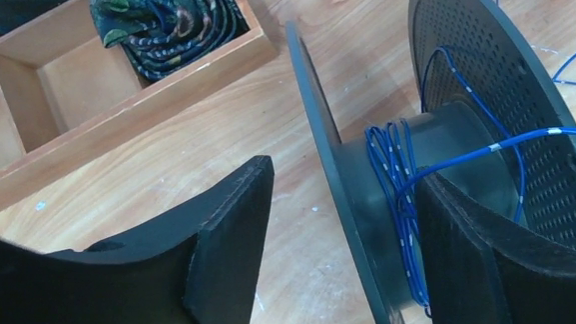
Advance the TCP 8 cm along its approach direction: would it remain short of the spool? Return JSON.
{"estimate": false}
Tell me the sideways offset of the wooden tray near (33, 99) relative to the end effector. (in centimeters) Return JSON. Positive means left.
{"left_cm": 22.9}
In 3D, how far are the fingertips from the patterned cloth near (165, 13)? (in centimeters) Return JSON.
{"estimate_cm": 18.7}
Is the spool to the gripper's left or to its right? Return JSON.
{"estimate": "right"}
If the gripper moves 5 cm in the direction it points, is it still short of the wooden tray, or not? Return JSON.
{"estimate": true}
